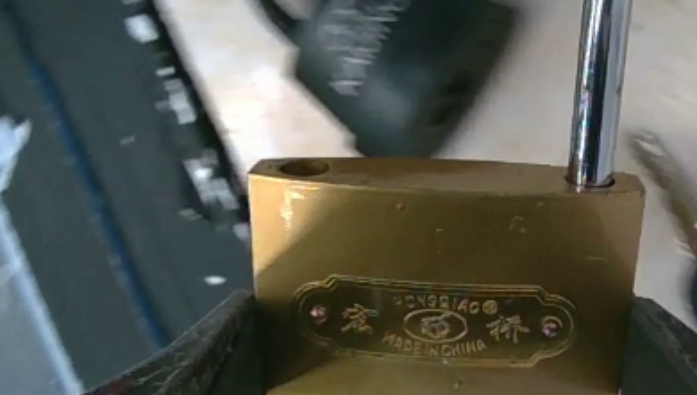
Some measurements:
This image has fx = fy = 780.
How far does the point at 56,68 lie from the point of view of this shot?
Somewhere near 32.3 cm.
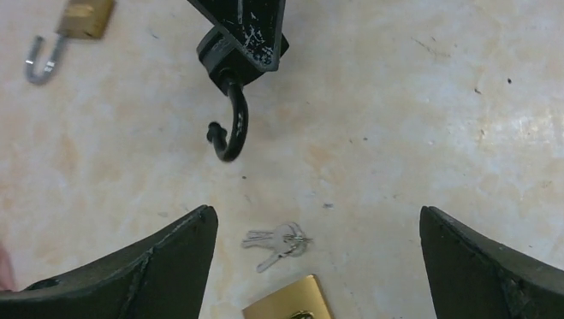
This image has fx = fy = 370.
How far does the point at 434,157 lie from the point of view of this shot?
Somewhere near 23.1 cm.
